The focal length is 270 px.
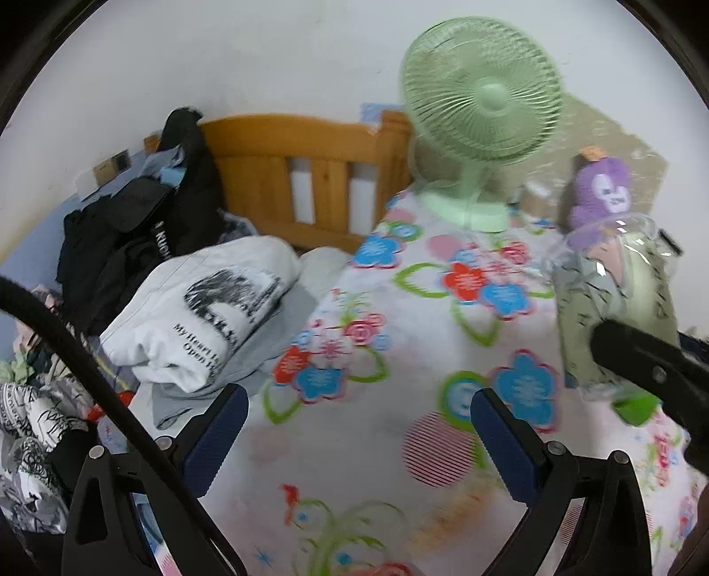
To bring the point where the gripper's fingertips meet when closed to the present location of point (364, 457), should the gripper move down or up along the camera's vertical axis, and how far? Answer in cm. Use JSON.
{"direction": "down", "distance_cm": 7.3}

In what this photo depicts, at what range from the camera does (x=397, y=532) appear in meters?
0.139

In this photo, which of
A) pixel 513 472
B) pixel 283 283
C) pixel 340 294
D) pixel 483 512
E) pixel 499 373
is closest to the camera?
pixel 513 472

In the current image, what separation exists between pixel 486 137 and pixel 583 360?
29.4 centimetres

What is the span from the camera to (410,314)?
27.2cm

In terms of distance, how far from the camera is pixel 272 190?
2.156ft

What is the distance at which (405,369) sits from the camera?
9.04 inches

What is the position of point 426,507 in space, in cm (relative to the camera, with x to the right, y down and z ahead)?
(4.9, 14.0, 15.1)

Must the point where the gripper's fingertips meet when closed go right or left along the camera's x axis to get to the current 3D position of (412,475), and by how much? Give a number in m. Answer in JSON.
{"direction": "right", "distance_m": 0.040}

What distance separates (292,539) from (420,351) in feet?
0.627

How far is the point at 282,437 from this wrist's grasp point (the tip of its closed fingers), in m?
0.101

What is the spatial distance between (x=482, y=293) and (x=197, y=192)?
2.293 ft

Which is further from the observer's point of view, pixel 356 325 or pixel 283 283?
pixel 283 283

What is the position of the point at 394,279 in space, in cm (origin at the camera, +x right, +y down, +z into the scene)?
(4.2, -3.3, 30.6)

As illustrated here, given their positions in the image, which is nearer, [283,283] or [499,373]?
[499,373]

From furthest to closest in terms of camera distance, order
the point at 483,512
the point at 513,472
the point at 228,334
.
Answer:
the point at 228,334 → the point at 483,512 → the point at 513,472

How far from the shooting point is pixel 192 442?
6.5 cm

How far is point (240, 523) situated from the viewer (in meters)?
0.135

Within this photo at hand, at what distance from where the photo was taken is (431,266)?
32.6cm

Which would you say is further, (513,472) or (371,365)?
(371,365)

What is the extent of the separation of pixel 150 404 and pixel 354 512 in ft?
1.412

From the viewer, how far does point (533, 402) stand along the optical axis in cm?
20.4

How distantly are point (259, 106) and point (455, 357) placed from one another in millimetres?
698

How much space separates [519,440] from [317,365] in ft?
0.596

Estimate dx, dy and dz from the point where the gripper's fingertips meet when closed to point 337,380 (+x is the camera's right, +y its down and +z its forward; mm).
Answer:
(-16, 24, 91)

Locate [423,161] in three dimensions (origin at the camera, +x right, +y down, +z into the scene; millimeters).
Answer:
(138, -309, 496)

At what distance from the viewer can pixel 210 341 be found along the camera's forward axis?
32.4 cm
